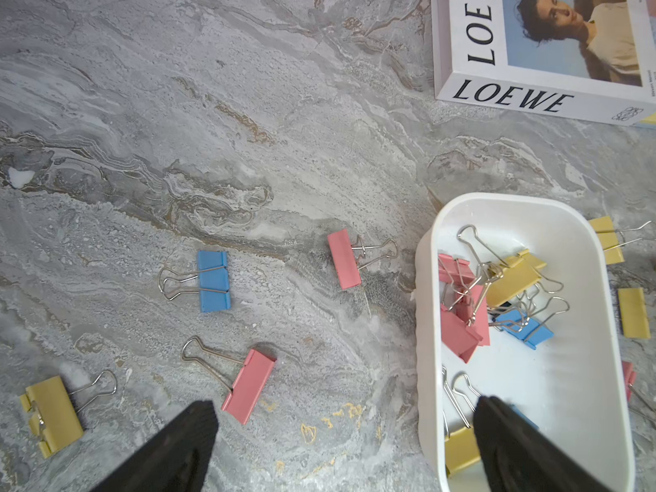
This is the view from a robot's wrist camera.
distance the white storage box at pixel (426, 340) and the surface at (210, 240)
8 inches.
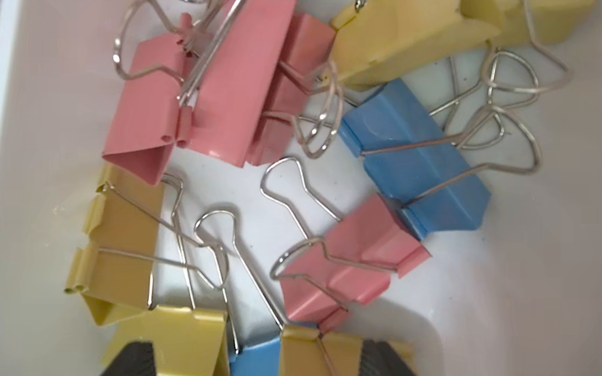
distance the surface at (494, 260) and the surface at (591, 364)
2 inches.
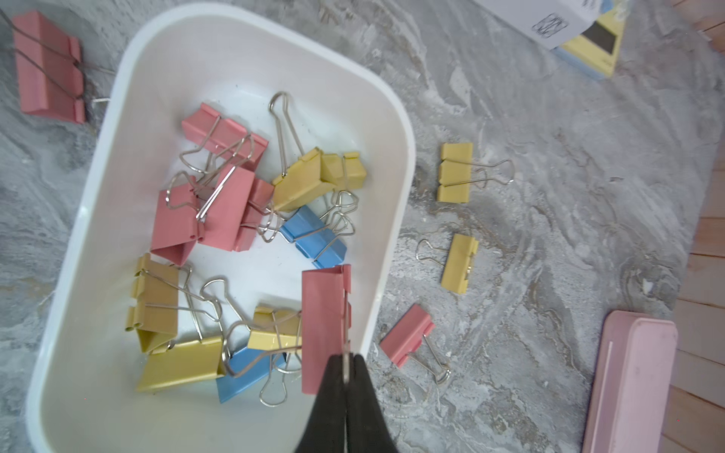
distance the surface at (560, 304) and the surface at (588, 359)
3 inches.
